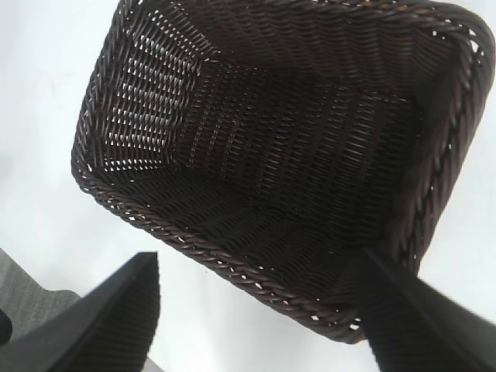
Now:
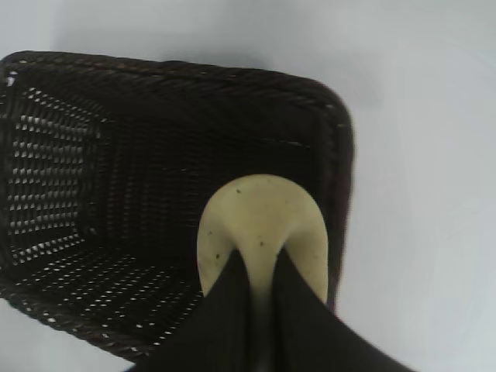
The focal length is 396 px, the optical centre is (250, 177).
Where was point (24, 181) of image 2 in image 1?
[129, 98]
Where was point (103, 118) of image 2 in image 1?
[206, 57]
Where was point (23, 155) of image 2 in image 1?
[134, 73]
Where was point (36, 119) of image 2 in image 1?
[152, 42]
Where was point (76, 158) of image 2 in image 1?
[176, 89]
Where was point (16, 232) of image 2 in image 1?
[112, 142]
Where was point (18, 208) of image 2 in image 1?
[118, 121]
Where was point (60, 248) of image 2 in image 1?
[145, 167]
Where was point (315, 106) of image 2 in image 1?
[458, 32]
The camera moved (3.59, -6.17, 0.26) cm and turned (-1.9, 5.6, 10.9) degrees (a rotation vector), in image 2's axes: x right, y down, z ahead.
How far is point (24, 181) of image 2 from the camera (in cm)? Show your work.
Match in image 1: (129, 98)
Lens distortion: small
Corrected for the turn = (129, 98) rotated by (1.9, -5.6, -10.9) degrees = (70, 110)
Shift in y = 110 - 181 = -71 px
Pixels from centre = 110 - 177 = -67 px
Depth = (focal length * move down - pixels from centre * move ahead) / shift = (396 * (-6.17) - (-67) * 0.26) / (-71) = (-2443.32 - (-17.42)) / (-71) = -2425.9 / (-71) = 34.2 cm
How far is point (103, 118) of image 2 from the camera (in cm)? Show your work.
Match in image 1: (206, 57)
Lens distortion: small
Corrected for the turn = (206, 57) rotated by (1.9, -5.6, -10.9) degrees = (142, 55)
Shift in y = 55 - 118 = -63 px
Pixels from centre = 55 - 177 = -122 px
Depth = (focal length * move down - pixels from centre * move ahead) / shift = (396 * (-6.17) - (-122) * 0.26) / (-63) = (-2443.32 - (-31.72)) / (-63) = -2411.6 / (-63) = 38.3 cm
